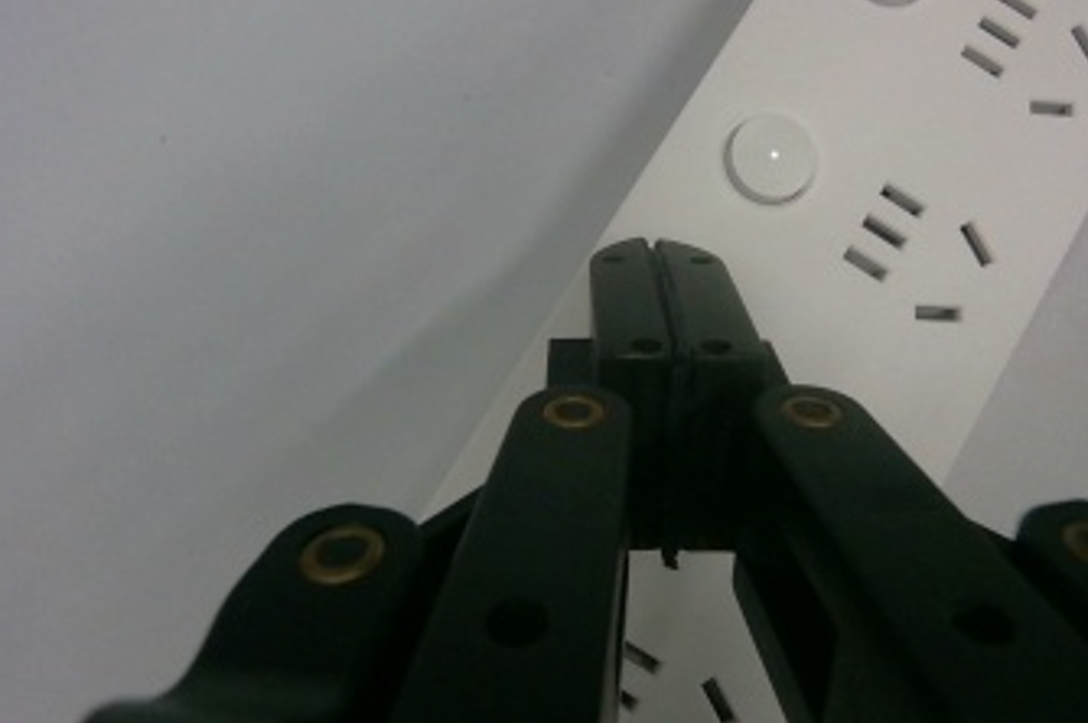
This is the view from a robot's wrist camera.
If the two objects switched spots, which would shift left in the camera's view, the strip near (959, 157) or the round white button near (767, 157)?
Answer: The strip
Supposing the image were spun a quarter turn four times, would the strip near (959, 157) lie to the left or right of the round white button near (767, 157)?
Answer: Right
